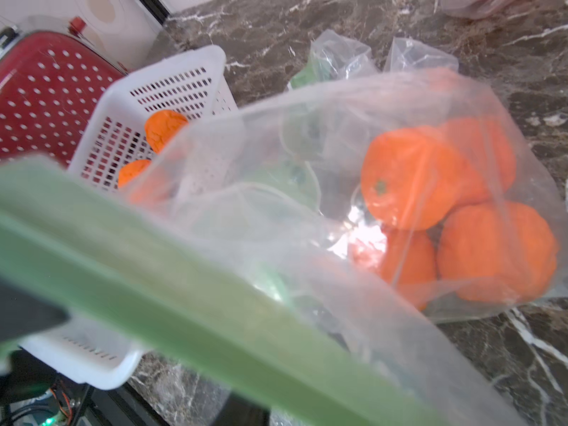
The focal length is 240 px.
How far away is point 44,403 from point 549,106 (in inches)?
28.32

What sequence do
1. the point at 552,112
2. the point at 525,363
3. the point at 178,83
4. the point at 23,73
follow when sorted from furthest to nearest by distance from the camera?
the point at 23,73 → the point at 178,83 → the point at 552,112 → the point at 525,363

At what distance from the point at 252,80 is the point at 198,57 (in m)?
0.12

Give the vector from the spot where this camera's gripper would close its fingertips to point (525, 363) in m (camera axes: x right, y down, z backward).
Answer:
(0.172, 0.054, -0.069)

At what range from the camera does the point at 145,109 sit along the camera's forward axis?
41.7cm

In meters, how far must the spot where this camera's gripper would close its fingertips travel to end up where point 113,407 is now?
0.39

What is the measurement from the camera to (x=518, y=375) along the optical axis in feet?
0.54

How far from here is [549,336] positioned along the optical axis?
16.2 cm

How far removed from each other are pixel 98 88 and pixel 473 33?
576 millimetres

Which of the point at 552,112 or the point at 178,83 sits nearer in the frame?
the point at 552,112

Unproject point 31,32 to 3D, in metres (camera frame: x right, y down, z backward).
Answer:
(-0.375, -0.251, -0.380)

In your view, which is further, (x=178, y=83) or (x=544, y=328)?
(x=178, y=83)

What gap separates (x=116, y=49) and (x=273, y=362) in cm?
85.2

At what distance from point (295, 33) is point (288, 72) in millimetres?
78

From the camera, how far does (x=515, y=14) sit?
0.795 ft

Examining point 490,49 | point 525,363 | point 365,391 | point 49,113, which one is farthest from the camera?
point 49,113

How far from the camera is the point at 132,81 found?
0.38 metres

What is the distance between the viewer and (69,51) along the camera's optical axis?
1.320 feet

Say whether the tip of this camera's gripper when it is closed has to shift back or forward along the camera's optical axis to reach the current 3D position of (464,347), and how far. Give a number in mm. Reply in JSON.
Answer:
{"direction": "forward", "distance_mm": 88}

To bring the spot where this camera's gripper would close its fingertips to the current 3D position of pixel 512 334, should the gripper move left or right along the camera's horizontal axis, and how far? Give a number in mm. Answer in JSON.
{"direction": "right", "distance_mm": 170}

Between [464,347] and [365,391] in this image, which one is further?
[464,347]

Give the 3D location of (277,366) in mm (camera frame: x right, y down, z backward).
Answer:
(-2, 44, -74)

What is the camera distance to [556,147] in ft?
0.63

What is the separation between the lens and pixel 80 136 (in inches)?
18.24

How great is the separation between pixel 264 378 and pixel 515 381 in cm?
21.0

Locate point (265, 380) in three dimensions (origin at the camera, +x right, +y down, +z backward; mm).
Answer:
(-6, 47, -73)

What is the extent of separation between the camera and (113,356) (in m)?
0.23
